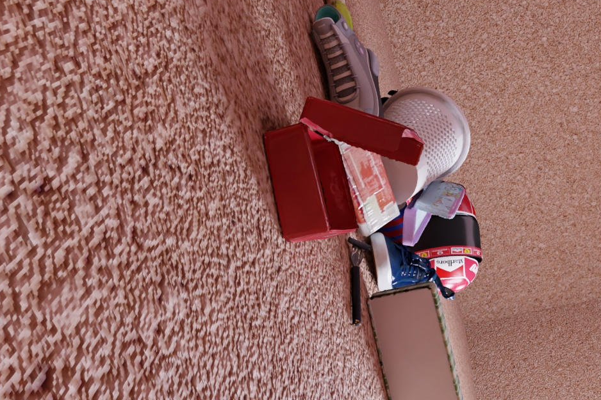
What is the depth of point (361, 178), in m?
0.911
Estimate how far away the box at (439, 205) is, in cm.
113.6
